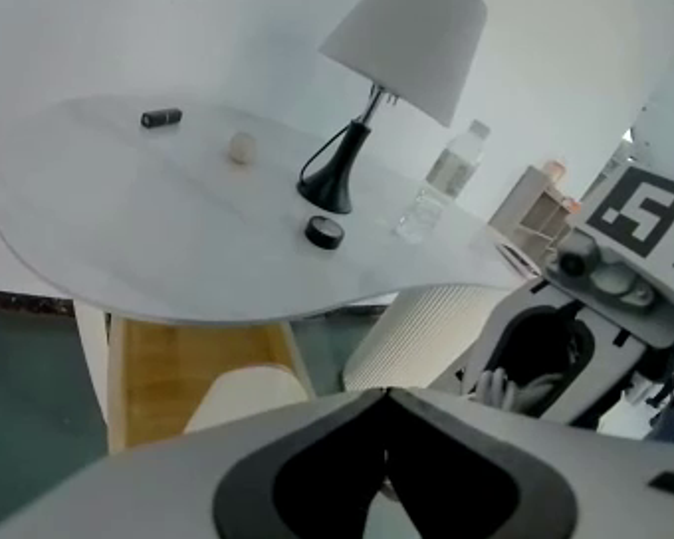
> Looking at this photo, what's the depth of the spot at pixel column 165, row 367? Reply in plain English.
Measured from the camera, the spot at pixel column 165, row 367 is 39.9 cm away.
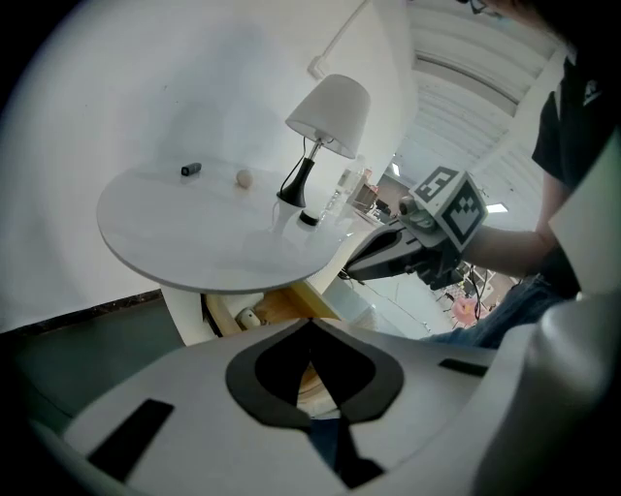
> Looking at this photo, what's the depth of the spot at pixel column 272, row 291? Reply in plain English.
Measured from the camera, the spot at pixel column 272, row 291 is 42.4 cm away.
